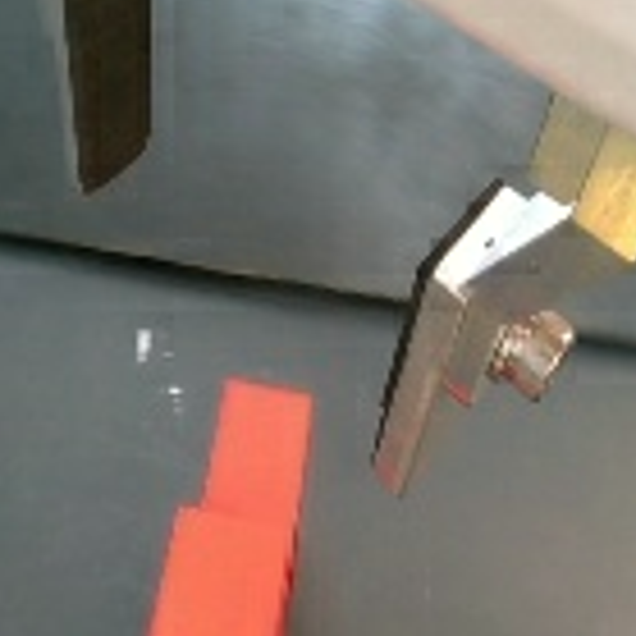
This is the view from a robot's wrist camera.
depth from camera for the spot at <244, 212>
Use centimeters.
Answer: 37.0 centimeters.
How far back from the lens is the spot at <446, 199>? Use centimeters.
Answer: 36.5 centimeters.
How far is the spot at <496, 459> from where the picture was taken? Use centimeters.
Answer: 33.2 centimeters.
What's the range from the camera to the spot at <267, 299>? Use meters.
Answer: 0.372 meters.
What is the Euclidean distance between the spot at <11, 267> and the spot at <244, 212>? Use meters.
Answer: 0.128 meters.
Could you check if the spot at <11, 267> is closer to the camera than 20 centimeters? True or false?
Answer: False.
